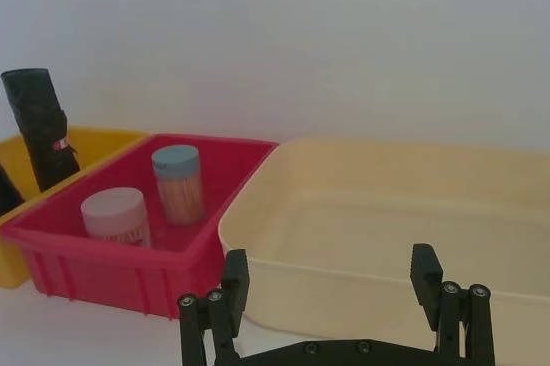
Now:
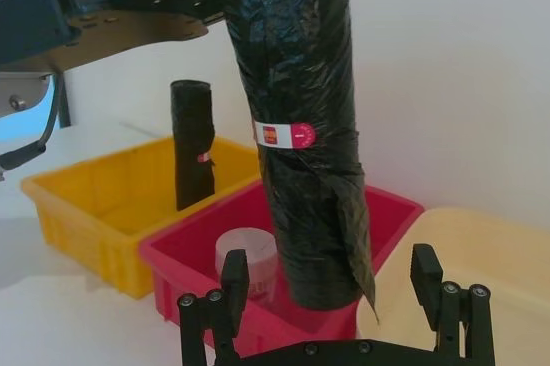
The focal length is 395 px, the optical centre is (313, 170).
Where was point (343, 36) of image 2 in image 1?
moved
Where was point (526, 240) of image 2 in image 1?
[366, 152]
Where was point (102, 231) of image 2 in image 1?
out of view
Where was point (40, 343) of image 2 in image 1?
out of view
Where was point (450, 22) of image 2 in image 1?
out of view
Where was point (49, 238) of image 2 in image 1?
out of view
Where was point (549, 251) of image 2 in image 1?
[385, 157]
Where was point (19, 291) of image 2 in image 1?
out of view
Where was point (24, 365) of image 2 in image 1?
out of view
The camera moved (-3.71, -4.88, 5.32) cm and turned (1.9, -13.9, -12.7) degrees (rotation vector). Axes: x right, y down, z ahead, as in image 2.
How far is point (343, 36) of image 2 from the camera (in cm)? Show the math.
Same point in image 1: it moved, so can't triangulate
Depth by eye ≈ 15.3 cm
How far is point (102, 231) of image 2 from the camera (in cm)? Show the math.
Same point in image 1: out of view, so can't triangulate
Depth by eye ≈ 33.5 cm
